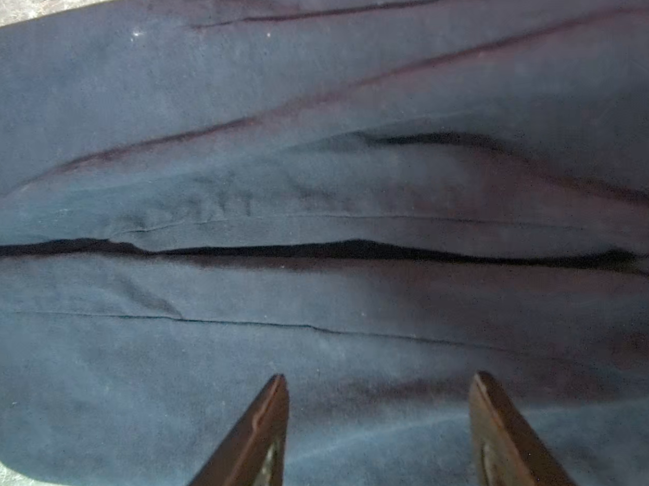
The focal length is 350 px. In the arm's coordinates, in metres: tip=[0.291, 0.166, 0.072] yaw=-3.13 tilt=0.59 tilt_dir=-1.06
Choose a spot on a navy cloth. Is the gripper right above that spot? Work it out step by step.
Navy cloth: pixel (379, 169)
Spot straight below the gripper: (408, 336)
Gap right in the picture ≈ -0.011 m
Gap up in the picture ≈ 0.064 m
Picture right, in the arm's axes = (cos(yaw), sin(yaw)) = (cos(-3.13), sin(-3.13)) = (-1.000, -0.012)
Picture up, in the arm's axes = (-sin(yaw), cos(yaw)) = (0.012, -1.000)
Move = gap right × picture right + gap up × picture up = -0.011 × (-1.000, -0.012) + 0.064 × (0.012, -1.000) = (0.012, -0.064) m
Goal = tip + move = (0.291, 0.166) + (0.012, -0.064) = (0.303, 0.102) m
Length of the move = √(0.012² + (-0.064)²) = 0.065 m
Lined up (within 0.02 m)? 0.065 ≥ 0.02, so no
